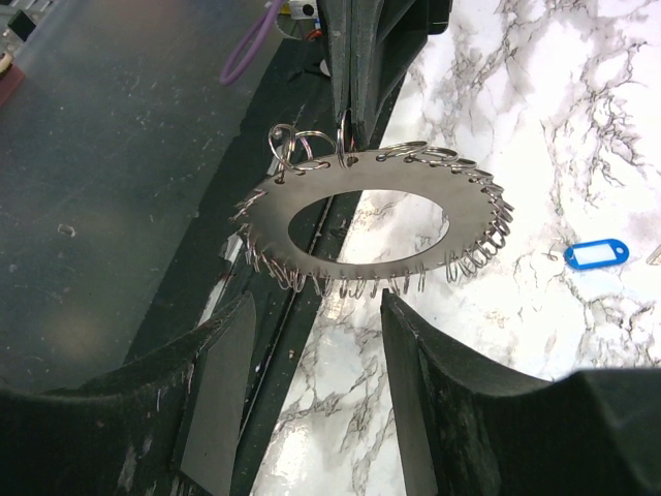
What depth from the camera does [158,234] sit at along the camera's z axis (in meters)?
0.40

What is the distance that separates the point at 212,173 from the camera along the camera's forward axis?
0.42m

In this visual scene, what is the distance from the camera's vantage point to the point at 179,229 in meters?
0.40

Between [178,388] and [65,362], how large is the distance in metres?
0.37

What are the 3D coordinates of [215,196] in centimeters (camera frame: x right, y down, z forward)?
(-11.9, -5.4, 40.9)

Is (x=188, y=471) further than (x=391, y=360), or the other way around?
(x=391, y=360)

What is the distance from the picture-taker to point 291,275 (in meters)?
0.21

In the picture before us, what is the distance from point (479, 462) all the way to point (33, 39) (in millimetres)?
750

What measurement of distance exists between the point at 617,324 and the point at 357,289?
19.9 cm

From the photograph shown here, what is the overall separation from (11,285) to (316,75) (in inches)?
15.26

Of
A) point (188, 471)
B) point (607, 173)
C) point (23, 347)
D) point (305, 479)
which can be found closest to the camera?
point (188, 471)

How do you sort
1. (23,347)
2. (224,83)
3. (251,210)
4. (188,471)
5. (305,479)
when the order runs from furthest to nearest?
(224,83) → (23,347) → (305,479) → (251,210) → (188,471)

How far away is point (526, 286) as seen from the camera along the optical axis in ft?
1.07

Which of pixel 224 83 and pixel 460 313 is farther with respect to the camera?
pixel 224 83

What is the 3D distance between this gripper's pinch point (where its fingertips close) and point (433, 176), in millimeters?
70

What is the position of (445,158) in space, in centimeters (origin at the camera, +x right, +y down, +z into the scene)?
(4.4, -3.6, 15.8)

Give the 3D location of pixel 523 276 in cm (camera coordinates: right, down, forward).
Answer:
(15.5, 2.1, 33.1)

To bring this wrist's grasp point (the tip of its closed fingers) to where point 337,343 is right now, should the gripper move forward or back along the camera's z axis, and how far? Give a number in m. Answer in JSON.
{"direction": "forward", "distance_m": 0.185}

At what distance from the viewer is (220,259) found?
1.247 feet

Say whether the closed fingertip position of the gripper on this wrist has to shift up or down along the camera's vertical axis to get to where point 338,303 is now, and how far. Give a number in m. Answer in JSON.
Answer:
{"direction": "down", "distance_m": 0.026}

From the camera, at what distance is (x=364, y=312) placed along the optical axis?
1.118 feet

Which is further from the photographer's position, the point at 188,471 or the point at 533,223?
the point at 533,223

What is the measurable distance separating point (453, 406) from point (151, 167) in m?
0.45

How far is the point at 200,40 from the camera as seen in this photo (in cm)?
50.5

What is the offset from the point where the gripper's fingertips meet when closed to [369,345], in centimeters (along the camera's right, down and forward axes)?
(3.5, 5.8, 18.0)

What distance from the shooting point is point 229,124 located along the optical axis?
0.44 m

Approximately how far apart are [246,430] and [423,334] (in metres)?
0.27
